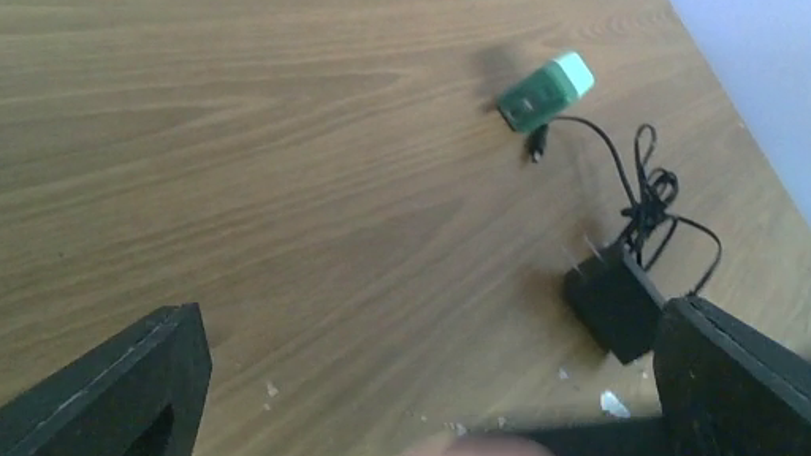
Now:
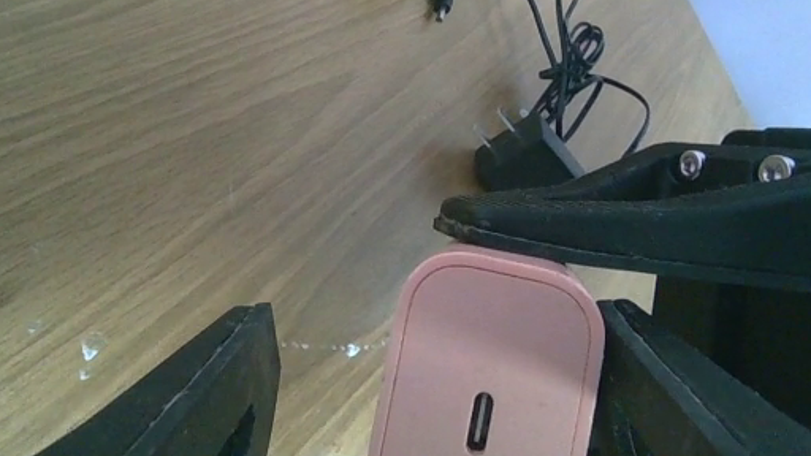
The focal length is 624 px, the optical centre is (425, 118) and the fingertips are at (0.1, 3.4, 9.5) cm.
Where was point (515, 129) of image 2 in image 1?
[601, 256]
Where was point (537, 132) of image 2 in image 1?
[620, 256]
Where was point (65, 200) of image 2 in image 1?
[263, 273]
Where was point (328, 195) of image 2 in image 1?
[444, 295]
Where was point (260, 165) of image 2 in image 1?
[394, 264]
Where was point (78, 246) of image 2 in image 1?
[270, 307]
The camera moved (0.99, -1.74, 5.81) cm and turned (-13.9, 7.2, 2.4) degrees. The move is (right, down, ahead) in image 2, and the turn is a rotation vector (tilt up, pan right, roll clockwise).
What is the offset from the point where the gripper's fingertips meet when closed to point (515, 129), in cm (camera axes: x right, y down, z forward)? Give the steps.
Same point in image 1: (601, 256)
Lens distortion: small
With the camera's turn undone = (601, 256) rotated by (13.9, -7.2, -2.4) degrees = (518, 95)
Shift in y = 95 - 129 = -34 px
Pixels from centre = 95 - 118 = -23 px
Depth = (focal length * move down - pixels from centre * move ahead) / shift = (624 * (-1.74) - (-23) * 5.81) / (-34) = (-1085.76 - (-133.63)) / (-34) = -952.13 / (-34) = 28.0 cm
Right of the camera = (x - centre x) * depth / focal length = (515 - 425) * 28.0 / 624 = 4.0 cm
Down from the camera = (y - centre y) * depth / focal length = (129 - 118) * 28.0 / 624 = 0.5 cm
From the fingertips = (right, down, depth) - fingertips = (4.0, 0.5, 28.0) - (0.1, 3.4, 9.5) = (3.9, -2.9, 18.5) cm
Between the fingers? no
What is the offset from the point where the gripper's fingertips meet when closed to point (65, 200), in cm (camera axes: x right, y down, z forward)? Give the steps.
Same point in image 1: (263, 273)
Lens distortion: small
With the camera's turn undone = (263, 273) rotated by (13.9, -7.2, -2.4) degrees = (186, 130)
Shift in x = 186 - 65 = 121 px
Pixels from centre = 186 - 425 = -239 px
Depth = (focal length * move right - pixels from centre * move ahead) / shift = (624 * 0.99 - (-239) * 5.81) / 121 = (617.76 - (-1388.59)) / 121 = 2006.35 / 121 = 16.6 cm
Right of the camera = (x - centre x) * depth / focal length = (65 - 425) * 16.6 / 624 = -9.6 cm
Down from the camera = (y - centre y) * depth / focal length = (200 - 118) * 16.6 / 624 = 2.2 cm
From the fingertips = (right, down, depth) - fingertips = (-9.6, 2.2, 16.6) - (0.1, 3.4, 9.5) = (-9.7, -1.2, 7.1) cm
Between the fingers? no
